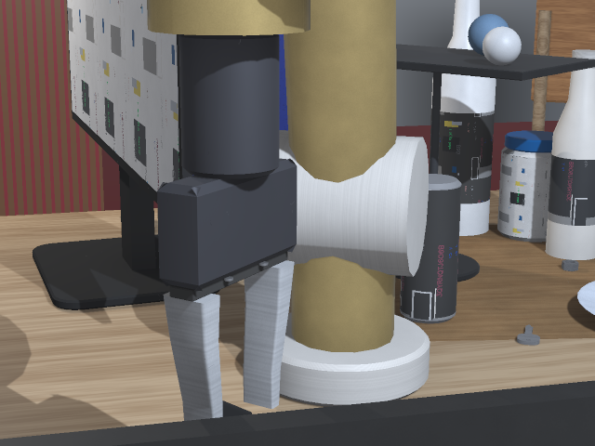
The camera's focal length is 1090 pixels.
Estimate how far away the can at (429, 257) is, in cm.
101.0
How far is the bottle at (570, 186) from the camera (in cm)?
121.9
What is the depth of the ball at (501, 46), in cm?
97.8
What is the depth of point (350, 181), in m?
0.812
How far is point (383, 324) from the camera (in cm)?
86.4
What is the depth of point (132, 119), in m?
1.030
